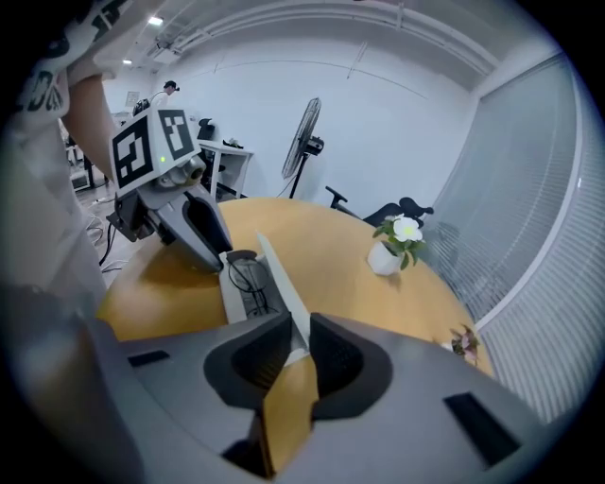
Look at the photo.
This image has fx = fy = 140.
Input: Which is closer: the spot at column 270, row 156, the spot at column 276, row 318?
Output: spot at column 276, row 318
Input: Camera-to-spot at column 333, row 273 range? Report lengths in centimeters. Leave out the unit.
Output: 27.2
Input: how much behind the spot at column 348, row 271 is the spot at column 245, row 203
Report lengths in centimeters. Leave out the unit.
Output: 8.4
Input: Please estimate how far the spot at column 221, row 234 lies from the spot at column 348, row 271. Report lengths in centimeters. Leave out the unit.
Output: 25.2
Input: What is the distance between the spot at column 333, row 273 and the spot at column 276, row 318, measured point to point? Report lengths in centimeters. Leave out the unit.
Output: 19.2
Input: I'd like the distance from the camera to the spot at column 173, row 262. Report lengths in centimeters. Leave out the unit.
Output: 15.8
Input: I'd like the distance from the camera to the spot at column 221, row 234. Report lengths in centimeters. Leave out the unit.
Output: 19.1
